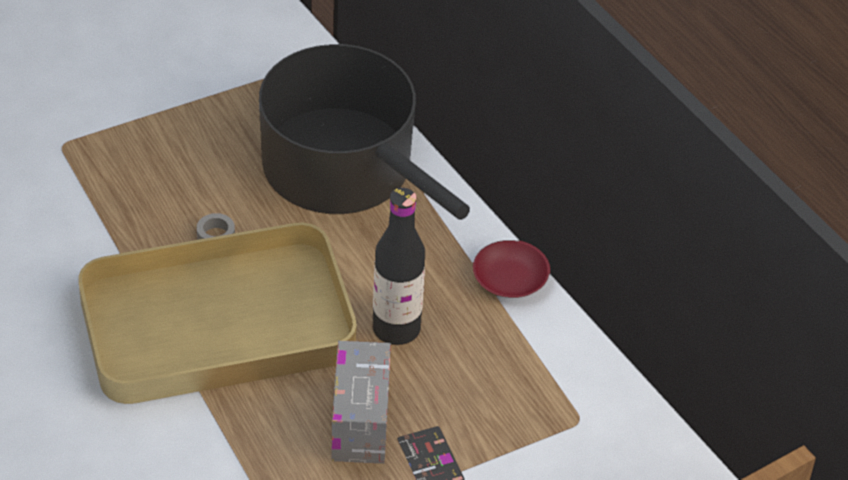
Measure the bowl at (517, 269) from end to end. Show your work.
True size ≈ 9.5 cm
Edge pixels: (473, 269), (549, 269)
Size in pixels = 549 − 473 = 76 px
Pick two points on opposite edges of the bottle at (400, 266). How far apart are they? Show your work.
True size ≈ 5.8 cm
Edge pixels: (375, 265), (424, 267)
Size in pixels = √((424 − 375)² + (267 − 265)²) = 49 px
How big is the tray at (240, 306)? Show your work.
True size ≈ 31.9 cm
Edge pixels: (88, 335), (344, 287)
Size in pixels = √((344 − 88)² + (335 − 287)²) = 260 px
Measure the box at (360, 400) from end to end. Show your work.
True size ≈ 14.0 cm
Edge pixels: (357, 461), (363, 342)
Size in pixels = √((363 − 357)² + (461 − 342)²) = 119 px
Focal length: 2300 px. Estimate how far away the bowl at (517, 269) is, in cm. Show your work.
Distance = focal length × true size / size in pixels = 2300 × 9.5 / 76 = 287.5 cm
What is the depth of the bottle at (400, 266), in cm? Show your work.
Distance = focal length × true size / size in pixels = 2300 × 5.8 / 49 = 272.2 cm
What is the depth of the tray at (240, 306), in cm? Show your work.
Distance = focal length × true size / size in pixels = 2300 × 31.9 / 260 = 282.2 cm
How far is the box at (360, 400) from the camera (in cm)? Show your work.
Distance = focal length × true size / size in pixels = 2300 × 14.0 / 119 = 270.6 cm
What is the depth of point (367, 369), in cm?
268.0
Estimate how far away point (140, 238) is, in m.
2.909
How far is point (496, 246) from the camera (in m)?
2.903
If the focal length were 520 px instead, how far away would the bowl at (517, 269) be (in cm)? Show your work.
Distance = focal length × true size / size in pixels = 520 × 9.5 / 76 = 65.0 cm
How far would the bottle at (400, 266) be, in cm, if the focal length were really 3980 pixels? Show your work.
Distance = focal length × true size / size in pixels = 3980 × 5.8 / 49 = 471.1 cm
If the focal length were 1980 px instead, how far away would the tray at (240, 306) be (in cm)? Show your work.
Distance = focal length × true size / size in pixels = 1980 × 31.9 / 260 = 242.9 cm
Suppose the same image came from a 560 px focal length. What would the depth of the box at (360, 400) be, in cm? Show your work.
Distance = focal length × true size / size in pixels = 560 × 14.0 / 119 = 65.9 cm
